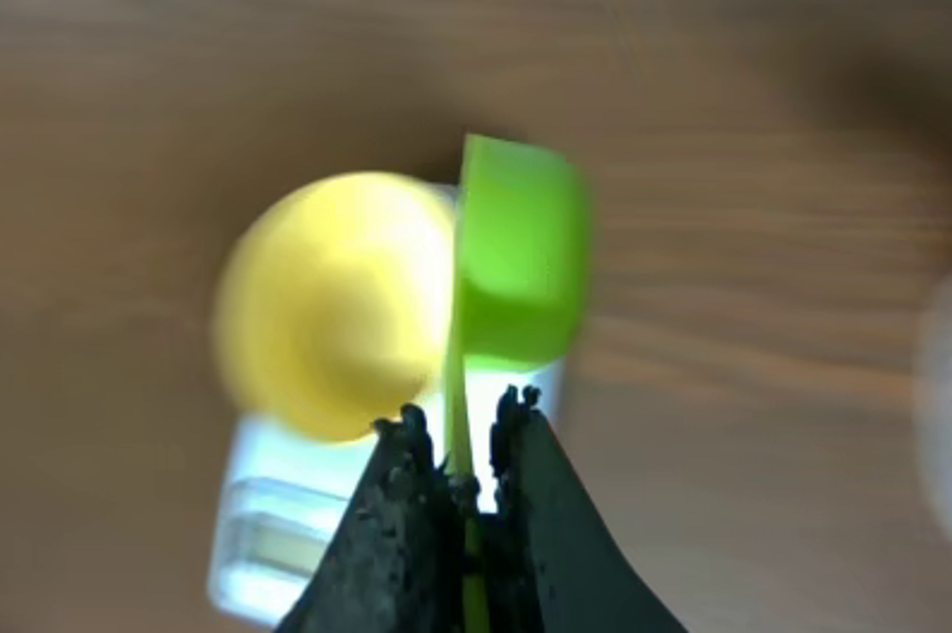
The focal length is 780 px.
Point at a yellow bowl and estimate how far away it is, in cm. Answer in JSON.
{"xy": [336, 279], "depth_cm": 38.8}
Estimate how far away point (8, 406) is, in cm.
50.5
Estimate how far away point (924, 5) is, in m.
0.36
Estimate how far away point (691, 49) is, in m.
0.40
